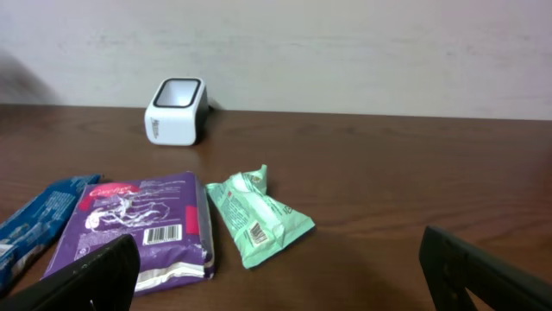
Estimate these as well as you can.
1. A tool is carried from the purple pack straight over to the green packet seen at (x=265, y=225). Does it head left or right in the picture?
Right.
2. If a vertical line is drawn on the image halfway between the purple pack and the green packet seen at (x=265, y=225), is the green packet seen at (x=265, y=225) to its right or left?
Right.
